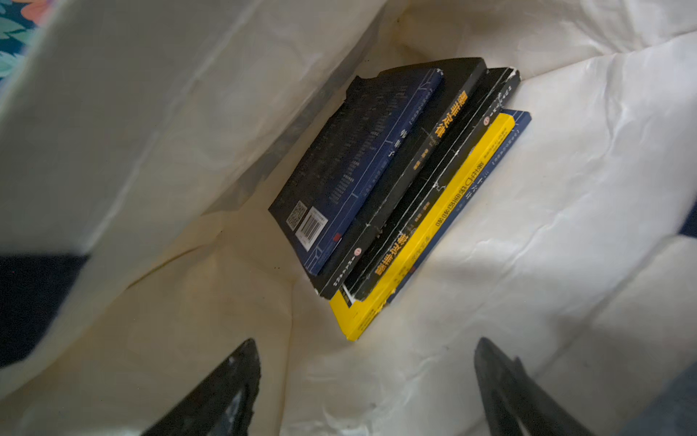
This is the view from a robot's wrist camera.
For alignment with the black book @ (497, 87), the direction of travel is right.
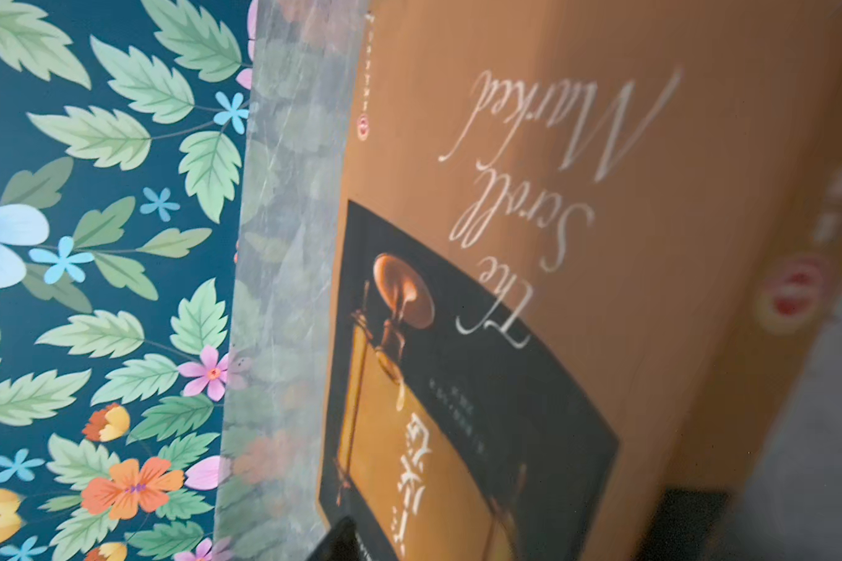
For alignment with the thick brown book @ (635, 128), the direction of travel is right.
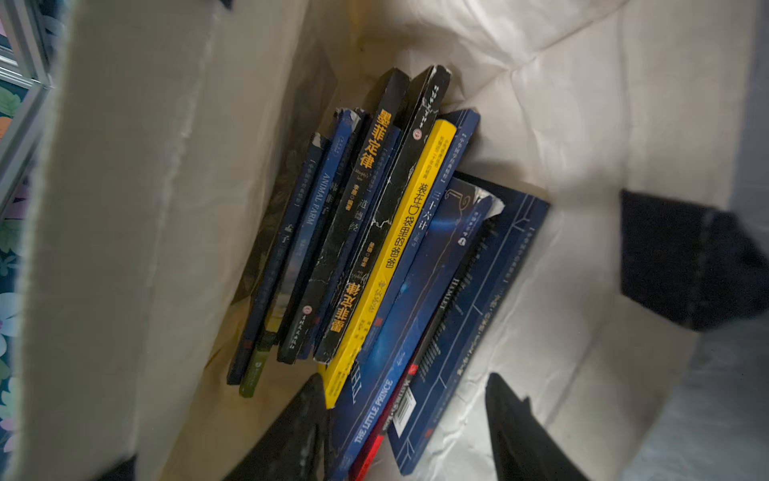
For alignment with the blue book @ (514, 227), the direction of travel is right.
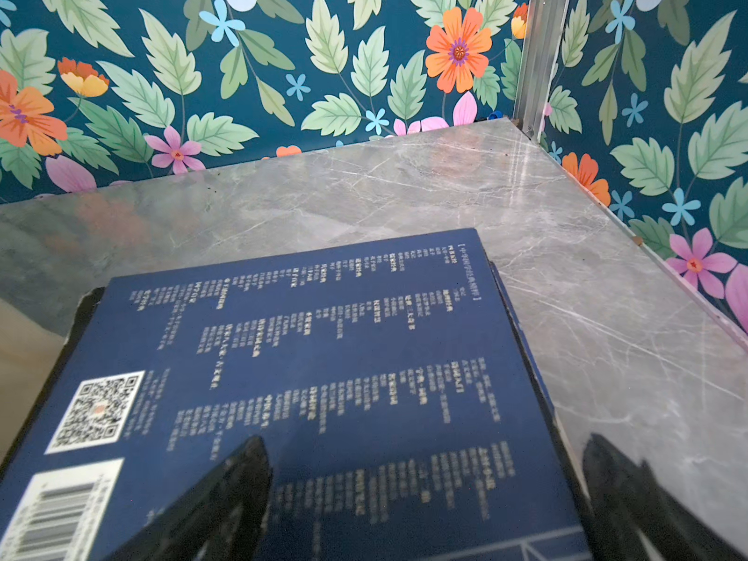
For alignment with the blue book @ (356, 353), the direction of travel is left.
